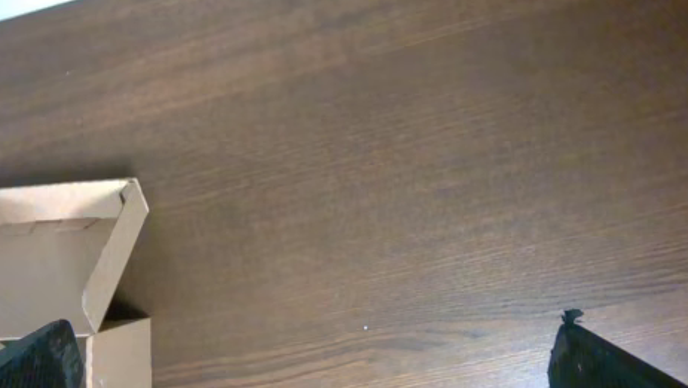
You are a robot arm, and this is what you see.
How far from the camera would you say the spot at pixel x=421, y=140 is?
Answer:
0.455 m
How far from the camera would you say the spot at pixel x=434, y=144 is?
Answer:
0.454 m
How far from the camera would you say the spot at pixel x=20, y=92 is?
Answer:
0.478 m
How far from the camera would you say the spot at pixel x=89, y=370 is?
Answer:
0.345 m
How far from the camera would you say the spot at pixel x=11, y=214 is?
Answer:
0.446 m
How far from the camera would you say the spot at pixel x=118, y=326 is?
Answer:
0.393 m
